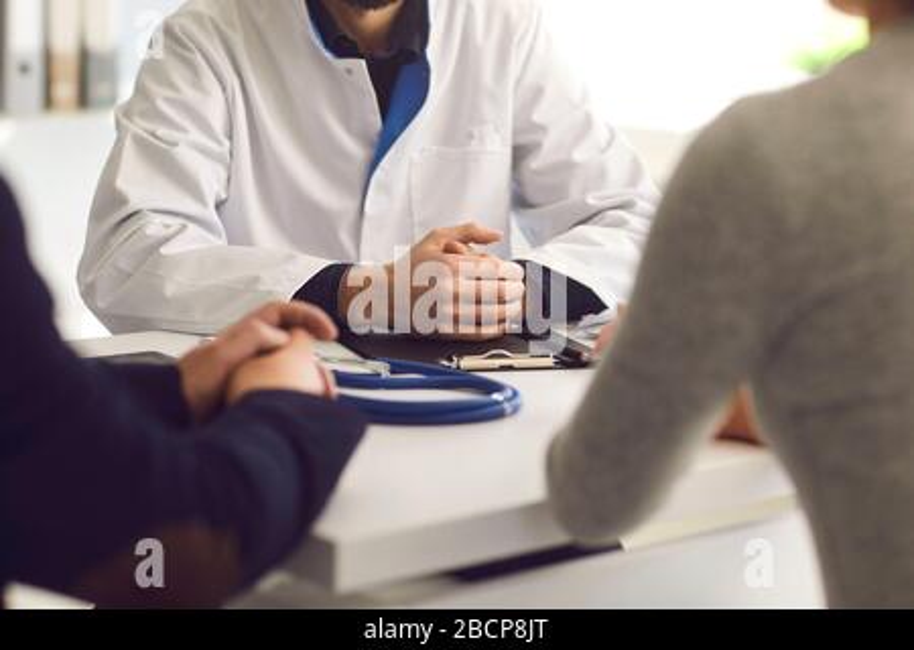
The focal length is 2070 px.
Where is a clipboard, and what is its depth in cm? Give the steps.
Position in the image: (474, 352)
Endpoints: (340, 342), (594, 358)
Span in the image = sqrt((594 - 340)**2 + (358 - 342)**2) = 255 px
True span ~ 25.5 cm
Distance = focal length * true span / span in the image = 2070 * 25.5 / 255 = 207.0 cm
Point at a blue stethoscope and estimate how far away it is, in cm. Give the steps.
Position in the image: (427, 380)
Endpoints: (338, 384), (520, 405)
Span in the image = sqrt((520 - 338)**2 + (405 - 384)**2) = 183 px
True span ~ 16.3 cm
Distance = focal length * true span / span in the image = 2070 * 16.3 / 183 = 184.4 cm
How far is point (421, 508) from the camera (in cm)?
156.2
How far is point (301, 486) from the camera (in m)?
1.529
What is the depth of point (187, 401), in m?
1.678
